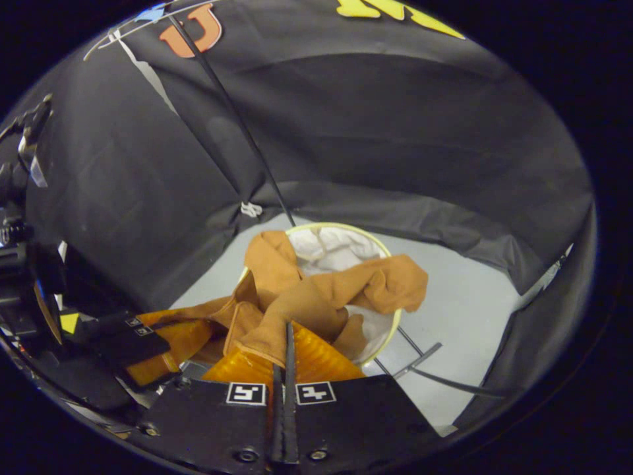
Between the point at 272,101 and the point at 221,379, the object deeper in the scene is the point at 272,101.
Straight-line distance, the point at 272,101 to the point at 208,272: 107.8 cm.
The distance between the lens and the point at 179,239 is 97.2 cm.
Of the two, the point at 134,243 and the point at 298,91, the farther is the point at 134,243.
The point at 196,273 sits 113.9 cm from the camera.
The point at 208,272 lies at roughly 112.7 cm from the camera.
